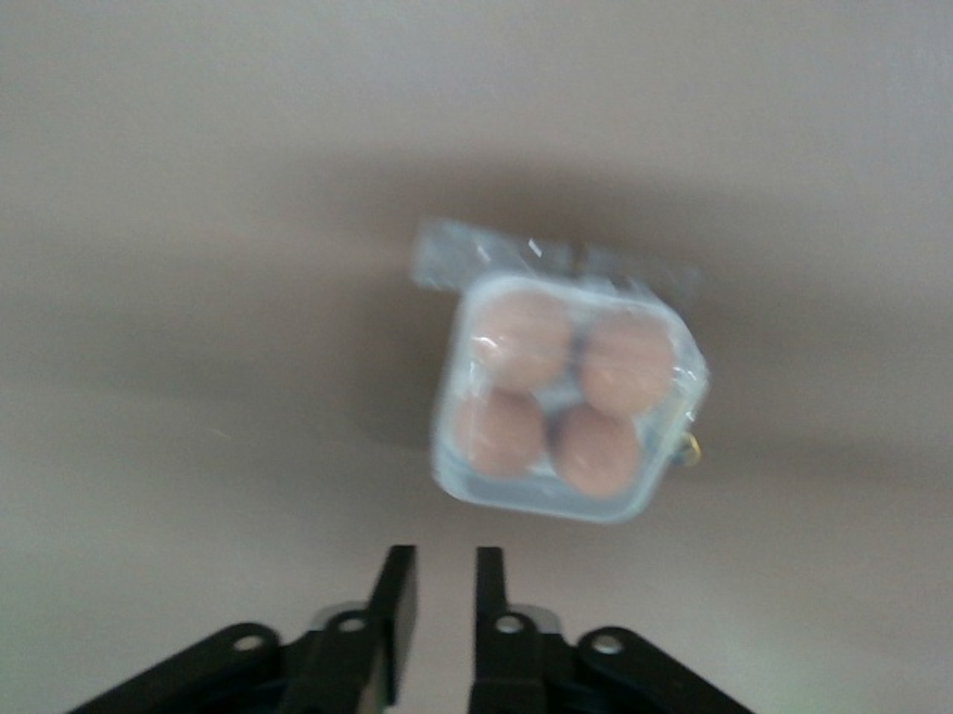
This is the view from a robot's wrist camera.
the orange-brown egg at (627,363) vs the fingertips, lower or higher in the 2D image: Higher
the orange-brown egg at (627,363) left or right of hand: Right
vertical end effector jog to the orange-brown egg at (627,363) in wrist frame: Up by 5.5 cm
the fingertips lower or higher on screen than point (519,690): Higher
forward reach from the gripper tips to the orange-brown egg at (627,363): 8.0 cm
